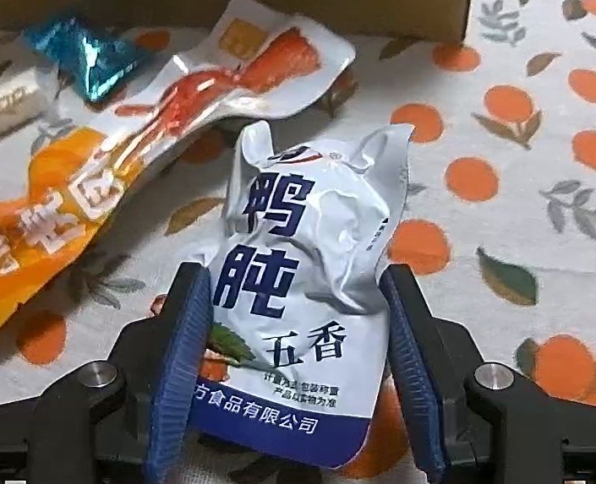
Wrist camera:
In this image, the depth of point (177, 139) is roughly 17.2 cm.
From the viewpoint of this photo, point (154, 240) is 16.9 cm away.
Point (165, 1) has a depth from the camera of 22.0 cm.
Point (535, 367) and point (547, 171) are 7.3 cm apart.
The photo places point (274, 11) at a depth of 19.9 cm.
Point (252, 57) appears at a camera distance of 19.3 cm.
